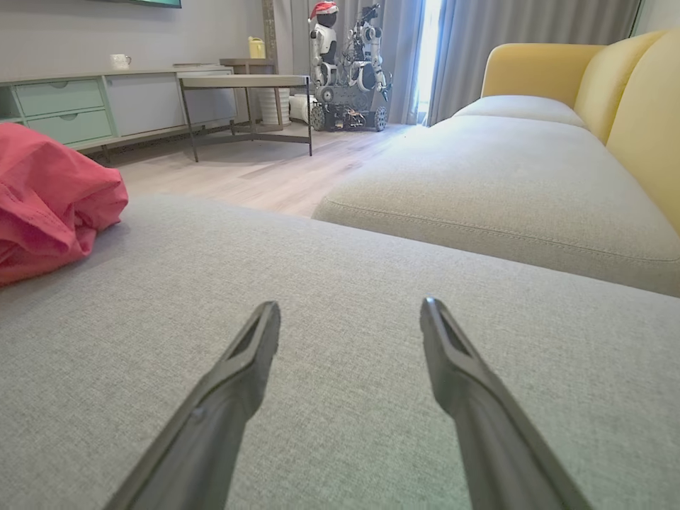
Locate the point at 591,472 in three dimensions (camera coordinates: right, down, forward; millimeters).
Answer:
(103, 89, 131)

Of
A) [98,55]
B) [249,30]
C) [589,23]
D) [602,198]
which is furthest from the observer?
[249,30]

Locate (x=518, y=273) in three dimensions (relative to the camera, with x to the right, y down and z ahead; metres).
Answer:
(0.155, 0.016, 0.301)

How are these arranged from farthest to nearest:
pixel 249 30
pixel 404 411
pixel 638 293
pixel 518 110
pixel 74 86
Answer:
pixel 249 30
pixel 74 86
pixel 518 110
pixel 638 293
pixel 404 411

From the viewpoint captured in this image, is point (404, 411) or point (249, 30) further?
point (249, 30)

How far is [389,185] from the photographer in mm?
586

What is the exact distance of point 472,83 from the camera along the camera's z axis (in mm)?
3267

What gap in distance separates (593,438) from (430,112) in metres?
3.750

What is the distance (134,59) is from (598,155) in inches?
106.24

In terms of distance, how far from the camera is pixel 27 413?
0.165 meters

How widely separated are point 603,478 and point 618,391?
57 mm

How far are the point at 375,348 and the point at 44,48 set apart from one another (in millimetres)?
2619

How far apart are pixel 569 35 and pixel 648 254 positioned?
3304 millimetres

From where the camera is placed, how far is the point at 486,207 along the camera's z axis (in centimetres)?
51.2

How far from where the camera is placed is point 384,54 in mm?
3497

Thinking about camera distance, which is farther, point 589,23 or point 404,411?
point 589,23

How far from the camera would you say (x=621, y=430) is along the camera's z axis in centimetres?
14.7

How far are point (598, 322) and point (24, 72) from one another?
8.662ft

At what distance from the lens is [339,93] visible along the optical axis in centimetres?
330.3

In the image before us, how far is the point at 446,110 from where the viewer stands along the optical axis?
344.8 cm

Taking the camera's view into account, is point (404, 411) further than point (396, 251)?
No

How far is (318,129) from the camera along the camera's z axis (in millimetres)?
3324

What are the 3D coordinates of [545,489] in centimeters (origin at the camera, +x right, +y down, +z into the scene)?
(3.2, 3.6, 5.0)
